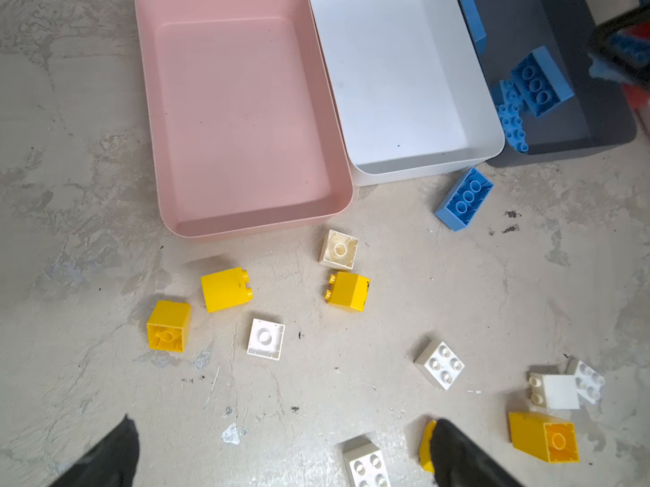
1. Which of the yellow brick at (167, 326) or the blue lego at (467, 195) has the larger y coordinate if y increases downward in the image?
the yellow brick
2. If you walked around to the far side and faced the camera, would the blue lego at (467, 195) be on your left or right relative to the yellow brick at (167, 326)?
left
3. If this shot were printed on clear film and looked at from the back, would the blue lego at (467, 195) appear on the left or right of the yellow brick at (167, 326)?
left
